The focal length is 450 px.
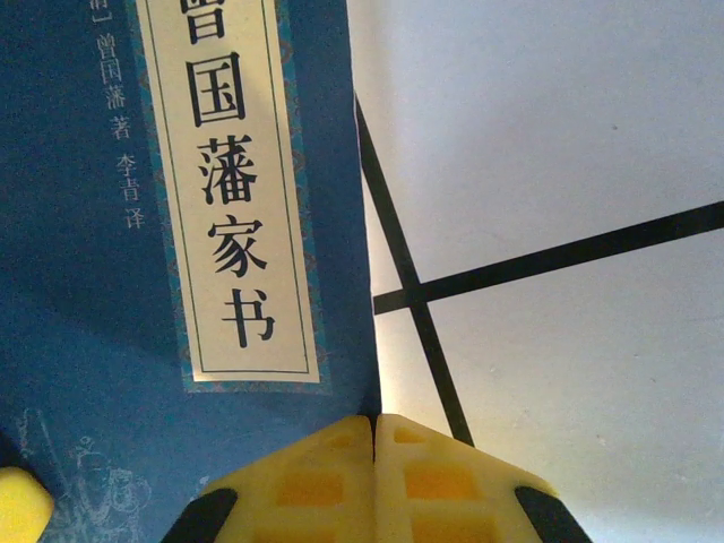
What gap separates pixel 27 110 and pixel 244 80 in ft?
0.189

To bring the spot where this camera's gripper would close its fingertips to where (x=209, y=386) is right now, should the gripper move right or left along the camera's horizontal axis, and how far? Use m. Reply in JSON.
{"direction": "left", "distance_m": 0.035}

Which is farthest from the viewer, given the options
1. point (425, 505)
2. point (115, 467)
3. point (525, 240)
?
point (115, 467)

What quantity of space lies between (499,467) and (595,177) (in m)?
0.049

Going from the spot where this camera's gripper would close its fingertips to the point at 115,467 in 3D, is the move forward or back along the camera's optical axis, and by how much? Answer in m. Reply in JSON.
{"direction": "forward", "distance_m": 0.020}

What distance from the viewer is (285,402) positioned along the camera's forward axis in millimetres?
92

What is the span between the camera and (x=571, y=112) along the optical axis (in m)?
0.072

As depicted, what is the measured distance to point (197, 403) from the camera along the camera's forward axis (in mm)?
100

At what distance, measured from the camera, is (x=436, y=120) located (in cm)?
8.1

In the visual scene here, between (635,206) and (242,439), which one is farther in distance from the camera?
(242,439)

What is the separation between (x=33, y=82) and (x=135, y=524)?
11.0 cm

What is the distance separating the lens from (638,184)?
0.070 meters

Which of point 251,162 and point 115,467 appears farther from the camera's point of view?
point 115,467

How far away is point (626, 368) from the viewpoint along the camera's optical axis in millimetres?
77

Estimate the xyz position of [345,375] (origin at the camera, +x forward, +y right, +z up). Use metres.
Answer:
(0.086, -0.003, -0.019)

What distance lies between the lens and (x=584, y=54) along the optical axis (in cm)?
6.9

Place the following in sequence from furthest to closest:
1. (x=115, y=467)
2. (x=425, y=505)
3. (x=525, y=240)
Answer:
(x=115, y=467)
(x=525, y=240)
(x=425, y=505)

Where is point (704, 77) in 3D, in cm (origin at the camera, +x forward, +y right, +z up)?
(6.4, 5.0, 2.9)

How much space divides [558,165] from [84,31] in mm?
96

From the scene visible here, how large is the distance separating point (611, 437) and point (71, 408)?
12.5 cm

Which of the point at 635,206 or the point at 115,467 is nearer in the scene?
the point at 635,206

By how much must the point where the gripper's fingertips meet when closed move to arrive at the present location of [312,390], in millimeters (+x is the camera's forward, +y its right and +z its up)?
(-4, -12, 11)

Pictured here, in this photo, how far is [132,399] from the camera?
0.106 meters

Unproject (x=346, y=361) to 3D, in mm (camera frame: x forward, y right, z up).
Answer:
(85, -3, -16)

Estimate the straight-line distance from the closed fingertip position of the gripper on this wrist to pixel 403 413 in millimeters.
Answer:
10

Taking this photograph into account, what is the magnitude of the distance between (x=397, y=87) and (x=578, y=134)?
3.3 centimetres

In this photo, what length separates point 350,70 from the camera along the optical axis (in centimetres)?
7.6
